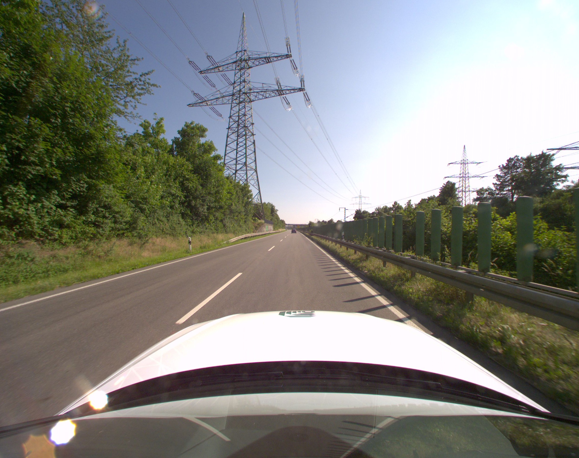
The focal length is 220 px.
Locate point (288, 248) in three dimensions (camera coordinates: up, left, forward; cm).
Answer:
(-151, 5, 1704)

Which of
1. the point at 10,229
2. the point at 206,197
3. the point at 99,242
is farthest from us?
the point at 206,197

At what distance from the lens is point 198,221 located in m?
23.2

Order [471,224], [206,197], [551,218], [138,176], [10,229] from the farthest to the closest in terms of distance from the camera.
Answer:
[551,218], [206,197], [138,176], [10,229], [471,224]

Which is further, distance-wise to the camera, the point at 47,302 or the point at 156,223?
the point at 156,223

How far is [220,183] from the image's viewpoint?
86.9 feet

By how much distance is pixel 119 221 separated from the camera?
41.9ft

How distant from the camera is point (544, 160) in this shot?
35.8 m

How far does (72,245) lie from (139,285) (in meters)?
6.83

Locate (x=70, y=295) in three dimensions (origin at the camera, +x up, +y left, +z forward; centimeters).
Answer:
(-157, 527, 542)

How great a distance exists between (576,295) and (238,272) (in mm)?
7422

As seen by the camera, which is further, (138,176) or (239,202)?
(239,202)

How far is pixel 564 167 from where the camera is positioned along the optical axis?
116ft

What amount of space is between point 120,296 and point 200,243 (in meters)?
15.1

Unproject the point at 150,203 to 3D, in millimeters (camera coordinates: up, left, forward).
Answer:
(1712, 9458, 15138)

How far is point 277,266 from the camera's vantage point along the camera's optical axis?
29.4ft

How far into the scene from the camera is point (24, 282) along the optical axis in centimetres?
669

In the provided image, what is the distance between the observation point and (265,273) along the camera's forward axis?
7.59 m

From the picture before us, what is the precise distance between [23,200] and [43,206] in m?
0.63

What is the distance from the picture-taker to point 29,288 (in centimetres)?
564

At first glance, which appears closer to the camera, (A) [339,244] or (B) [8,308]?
(B) [8,308]

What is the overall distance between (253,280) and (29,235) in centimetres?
895

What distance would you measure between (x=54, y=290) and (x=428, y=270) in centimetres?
906
